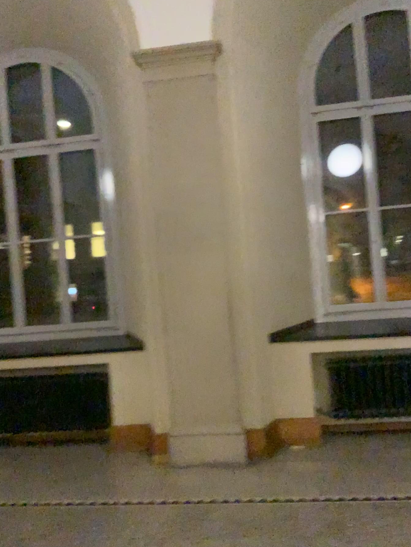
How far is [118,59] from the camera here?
423 cm

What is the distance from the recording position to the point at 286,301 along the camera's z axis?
4.64 m

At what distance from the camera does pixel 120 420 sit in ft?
14.6

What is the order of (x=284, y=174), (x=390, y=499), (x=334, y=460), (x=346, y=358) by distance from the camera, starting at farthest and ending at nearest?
(x=284, y=174)
(x=346, y=358)
(x=334, y=460)
(x=390, y=499)

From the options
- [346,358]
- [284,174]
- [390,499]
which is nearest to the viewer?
[390,499]

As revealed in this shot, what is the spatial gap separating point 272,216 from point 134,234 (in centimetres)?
132

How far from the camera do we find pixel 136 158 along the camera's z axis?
4.02m

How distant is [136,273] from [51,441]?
1783 millimetres

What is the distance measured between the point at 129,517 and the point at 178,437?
35.6 inches

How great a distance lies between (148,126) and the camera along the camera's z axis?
395 centimetres

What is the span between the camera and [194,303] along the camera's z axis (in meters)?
3.89

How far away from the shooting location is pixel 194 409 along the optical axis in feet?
12.8

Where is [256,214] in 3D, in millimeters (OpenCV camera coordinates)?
(437, -509, 4216)

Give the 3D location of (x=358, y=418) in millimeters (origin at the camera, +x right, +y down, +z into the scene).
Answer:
(1314, 1253, 4265)

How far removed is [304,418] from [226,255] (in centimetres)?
157

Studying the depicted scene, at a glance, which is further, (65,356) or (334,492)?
(65,356)

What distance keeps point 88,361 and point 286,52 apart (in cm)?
355

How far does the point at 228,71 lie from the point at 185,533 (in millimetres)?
3385

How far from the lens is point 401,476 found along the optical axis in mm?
3360

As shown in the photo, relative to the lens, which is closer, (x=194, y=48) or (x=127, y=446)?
(x=194, y=48)

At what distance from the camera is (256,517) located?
9.73ft

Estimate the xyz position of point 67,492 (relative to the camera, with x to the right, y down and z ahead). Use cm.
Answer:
(-97, 155, 350)

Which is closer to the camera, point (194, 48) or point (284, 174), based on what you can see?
point (194, 48)
